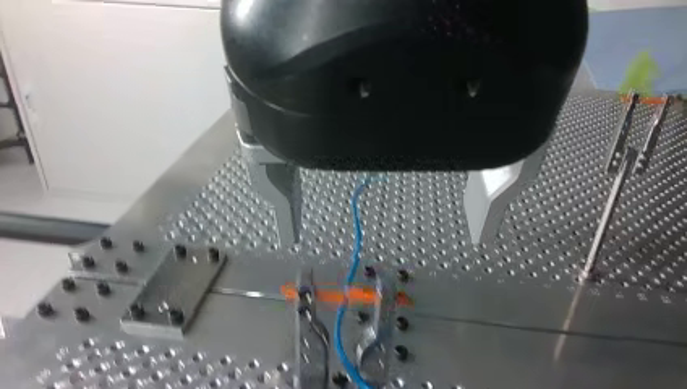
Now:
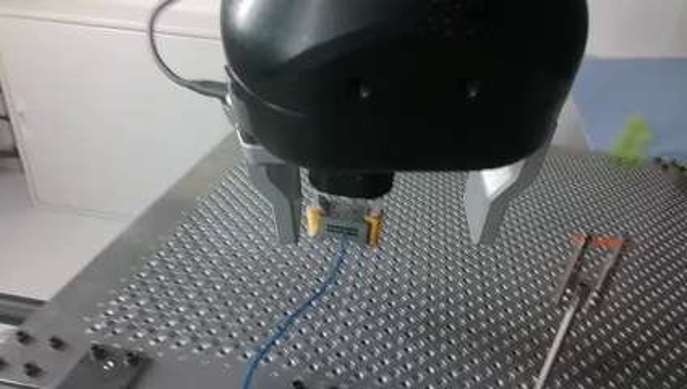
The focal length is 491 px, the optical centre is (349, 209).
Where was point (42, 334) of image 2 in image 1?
[123, 242]
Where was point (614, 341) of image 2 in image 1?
[649, 231]
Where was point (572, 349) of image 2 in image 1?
[612, 238]
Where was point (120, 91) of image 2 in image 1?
[126, 68]
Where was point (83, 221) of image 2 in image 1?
[94, 202]
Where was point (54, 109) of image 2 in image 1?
[60, 90]
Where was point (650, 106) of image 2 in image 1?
[651, 50]
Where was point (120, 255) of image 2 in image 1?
[178, 181]
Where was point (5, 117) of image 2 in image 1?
[8, 104]
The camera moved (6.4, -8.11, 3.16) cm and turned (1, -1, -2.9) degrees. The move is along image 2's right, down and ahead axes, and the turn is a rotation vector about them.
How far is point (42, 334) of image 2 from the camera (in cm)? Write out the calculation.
Same point in image 1: (123, 242)
Lens distortion: small
Corrected for the turn = (123, 242) rotated by (-1, 1, 2.9) degrees = (131, 239)
Parallax in y = 239 - 334 = -95 px
Pixels from centre = 239 - 209 = 30 px
Depth = (focal length × move down - pixels from centre × move ahead) / parallax = (491 × (-8.11) - 30 × 3.16) / (-95) = (-3982.01 - 94.8) / (-95) = -4076.81 / (-95) = 42.9 cm
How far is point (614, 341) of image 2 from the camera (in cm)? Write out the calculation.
Same point in image 1: (649, 231)
Lens distortion: small
Corrected for the turn = (649, 231) rotated by (-1, 1, 2.9) degrees = (660, 255)
Parallax in y = 255 - 341 = -86 px
Pixels from centre = 255 - 209 = 46 px
Depth = (focal length × move down - pixels from centre × move ahead) / parallax = (491 × (-8.11) - 46 × 3.16) / (-86) = (-3982.01 - 145.36) / (-86) = -4127.37 / (-86) = 48.0 cm
